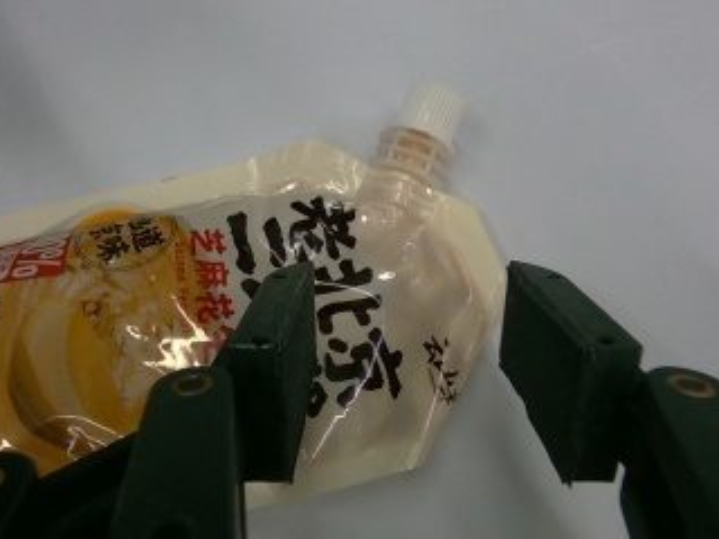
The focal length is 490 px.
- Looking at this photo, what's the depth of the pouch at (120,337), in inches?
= 4.4
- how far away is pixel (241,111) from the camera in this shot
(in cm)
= 15.8
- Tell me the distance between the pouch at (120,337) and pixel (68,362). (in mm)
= 11
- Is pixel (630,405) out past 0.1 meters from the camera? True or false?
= false
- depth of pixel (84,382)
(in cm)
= 10.6
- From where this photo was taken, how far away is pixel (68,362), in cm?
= 10.8
